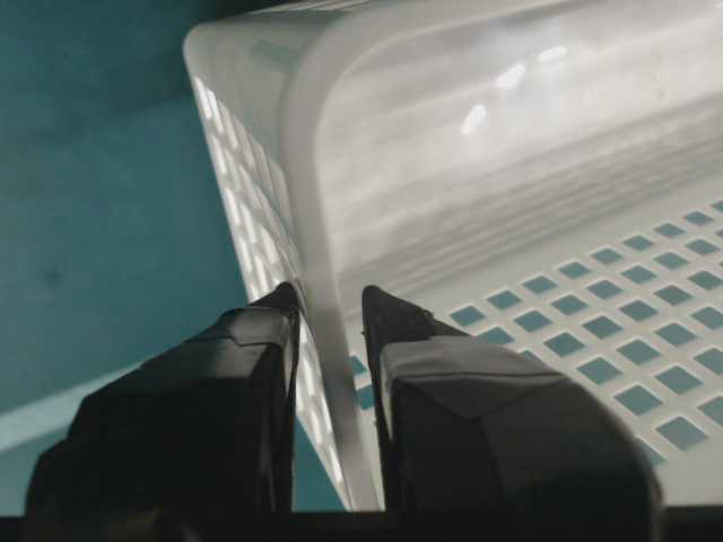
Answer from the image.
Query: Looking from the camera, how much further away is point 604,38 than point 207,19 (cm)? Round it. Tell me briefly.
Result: That's about 5cm.
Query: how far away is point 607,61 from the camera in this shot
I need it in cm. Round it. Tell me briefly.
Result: Point 607,61 sits about 27cm away.
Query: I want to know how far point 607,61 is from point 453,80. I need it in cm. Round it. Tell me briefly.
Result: Approximately 7cm.
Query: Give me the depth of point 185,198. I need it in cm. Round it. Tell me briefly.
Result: Maybe 23cm.
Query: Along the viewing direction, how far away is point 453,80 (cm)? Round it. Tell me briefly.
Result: Around 24cm.
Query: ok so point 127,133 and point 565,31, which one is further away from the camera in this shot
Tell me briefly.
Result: It would be point 565,31.
